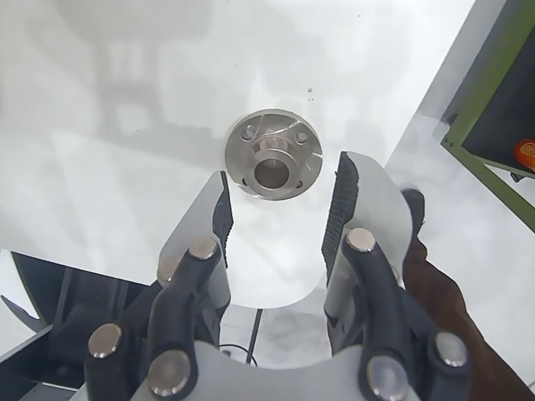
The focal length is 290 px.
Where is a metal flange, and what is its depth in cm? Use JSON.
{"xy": [273, 154], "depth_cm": 15.1}
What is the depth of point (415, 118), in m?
0.791
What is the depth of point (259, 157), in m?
0.152
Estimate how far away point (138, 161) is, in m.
0.180
